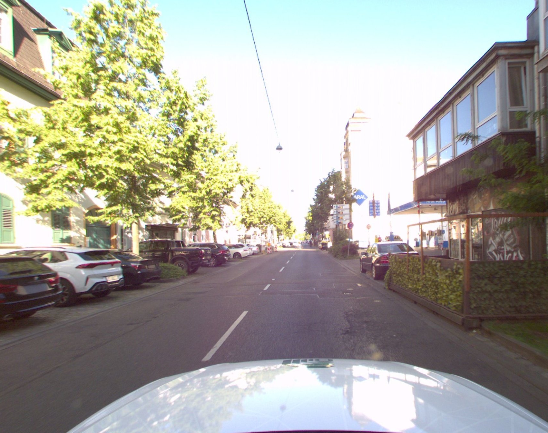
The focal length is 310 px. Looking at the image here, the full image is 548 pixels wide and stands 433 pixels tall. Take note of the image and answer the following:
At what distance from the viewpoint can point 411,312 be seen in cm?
619

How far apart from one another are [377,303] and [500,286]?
2.99m

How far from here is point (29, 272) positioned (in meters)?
6.67

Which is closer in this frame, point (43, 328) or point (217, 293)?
point (43, 328)

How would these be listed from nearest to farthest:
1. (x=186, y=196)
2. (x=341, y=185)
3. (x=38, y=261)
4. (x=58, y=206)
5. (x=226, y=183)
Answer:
(x=38, y=261) < (x=58, y=206) < (x=226, y=183) < (x=186, y=196) < (x=341, y=185)

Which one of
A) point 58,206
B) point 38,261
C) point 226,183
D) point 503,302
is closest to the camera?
point 503,302

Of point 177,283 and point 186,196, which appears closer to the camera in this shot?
point 177,283

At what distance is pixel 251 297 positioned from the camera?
8609 millimetres

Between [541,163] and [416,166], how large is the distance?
8151 mm

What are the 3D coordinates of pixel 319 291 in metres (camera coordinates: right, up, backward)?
(1.39, -2.23, -9.09)

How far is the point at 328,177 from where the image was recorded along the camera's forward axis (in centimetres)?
3616

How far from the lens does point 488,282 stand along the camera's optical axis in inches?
190

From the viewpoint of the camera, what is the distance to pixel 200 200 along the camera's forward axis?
87.9 ft

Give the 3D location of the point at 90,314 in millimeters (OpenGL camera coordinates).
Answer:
(-4248, -2300, -7621)

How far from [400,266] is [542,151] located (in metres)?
5.56

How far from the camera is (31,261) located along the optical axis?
719cm

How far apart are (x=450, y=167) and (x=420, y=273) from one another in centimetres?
810

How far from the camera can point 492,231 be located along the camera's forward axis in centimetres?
1134

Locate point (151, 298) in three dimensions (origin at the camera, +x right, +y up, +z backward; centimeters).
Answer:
(-359, -245, -956)

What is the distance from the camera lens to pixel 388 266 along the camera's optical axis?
9.34 metres

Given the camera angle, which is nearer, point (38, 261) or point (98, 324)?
point (98, 324)

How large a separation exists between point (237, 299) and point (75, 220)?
1374 centimetres

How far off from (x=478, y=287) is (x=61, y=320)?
8339 mm
